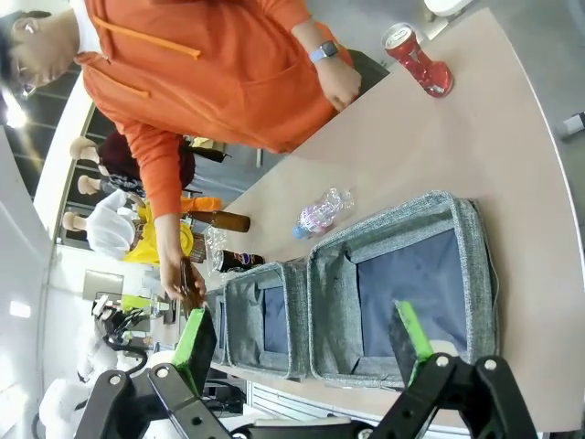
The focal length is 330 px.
Between point <383, 323> and point <530, 37>, the lens is nearest to point <383, 323>.
The depth at point <277, 382> is 73.7 cm.
The segment joining point <388, 300> and point <446, 281> has a length of 10.9 cm.
Point <530, 37> and point <161, 198> sit about 160.6 cm from each other.
Seen from the camera, point <388, 300> lies at a depth of 48.7 cm.
The distance from the camera to point <446, 281> is 40.4 cm.
